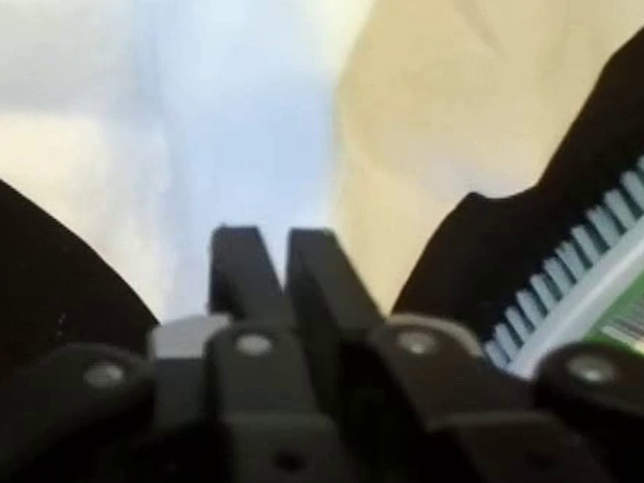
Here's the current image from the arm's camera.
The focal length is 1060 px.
What's the distance from my viewpoint to the spot at pixel <560, 137>?
=> 11.7 in
Any idea how far the spot at pixel <560, 137> is from the spot at pixel <242, 369>?
=> 7.5 in
Is it the spot at pixel <242, 369> or the spot at pixel <482, 76> that's closer to the camera?
=> the spot at pixel <242, 369>
Need depth of the spot at pixel <509, 22> from the camera.
=> 10.7 in
Need depth of the spot at pixel <402, 155> from the camera.
=> 11.3 in
